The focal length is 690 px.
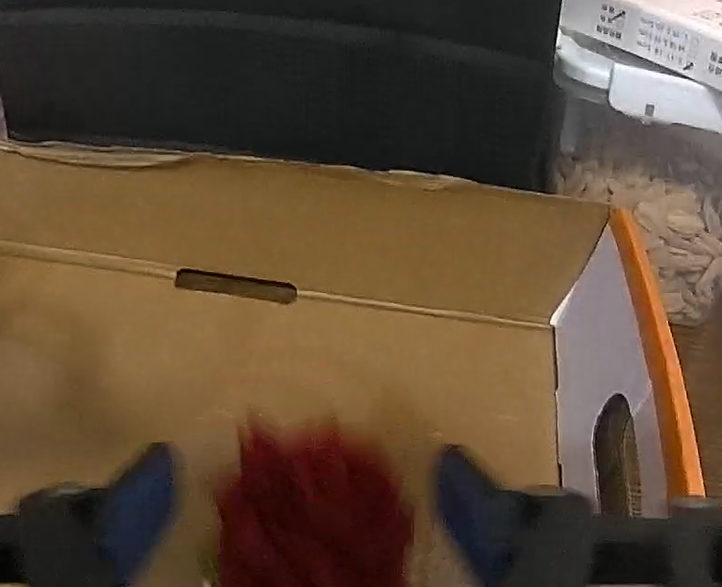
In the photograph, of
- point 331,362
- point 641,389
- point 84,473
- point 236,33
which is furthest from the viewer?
point 331,362

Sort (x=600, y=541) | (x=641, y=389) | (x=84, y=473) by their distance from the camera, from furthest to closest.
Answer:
(x=84, y=473) > (x=641, y=389) > (x=600, y=541)

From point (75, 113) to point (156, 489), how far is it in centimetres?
23.8

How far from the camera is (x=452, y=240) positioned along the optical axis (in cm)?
28.0

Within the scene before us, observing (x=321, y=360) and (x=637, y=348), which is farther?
(x=321, y=360)

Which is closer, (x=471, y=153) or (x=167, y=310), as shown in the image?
(x=471, y=153)

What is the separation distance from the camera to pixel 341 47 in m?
0.251

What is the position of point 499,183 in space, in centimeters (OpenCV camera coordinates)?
(5.6, -4.4, 26.9)

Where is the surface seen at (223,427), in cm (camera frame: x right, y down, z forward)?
(-5.2, 5.1, 25.3)

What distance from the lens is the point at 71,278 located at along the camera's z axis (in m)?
0.311

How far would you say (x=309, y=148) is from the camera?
0.280 metres

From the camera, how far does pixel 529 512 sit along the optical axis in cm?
9.2

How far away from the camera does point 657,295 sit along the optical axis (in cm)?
21.5

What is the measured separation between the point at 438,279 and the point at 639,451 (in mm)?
127

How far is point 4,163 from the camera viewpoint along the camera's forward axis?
0.955ft

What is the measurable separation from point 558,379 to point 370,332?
0.083 metres

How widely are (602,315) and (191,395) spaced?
0.533ft

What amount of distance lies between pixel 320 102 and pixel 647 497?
7.38 inches

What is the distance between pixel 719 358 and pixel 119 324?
0.280 metres

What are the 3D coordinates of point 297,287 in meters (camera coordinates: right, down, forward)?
(-0.029, -0.002, 0.310)

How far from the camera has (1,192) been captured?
30.2 cm

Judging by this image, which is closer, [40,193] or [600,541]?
[600,541]

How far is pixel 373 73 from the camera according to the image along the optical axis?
0.831ft
